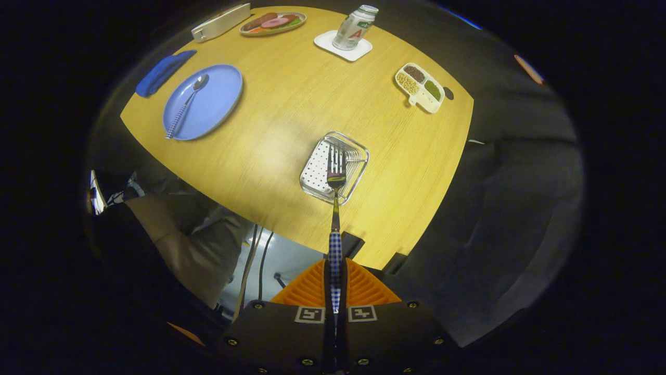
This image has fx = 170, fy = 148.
sensor-to-desk at (281, 114) distance (inches) ... 11.3
the spot at (304, 191)–the spot at (270, 190) distance (inches) ... 2.6
viewer distance to the blue plate at (218, 99) (inches) ... 9.2
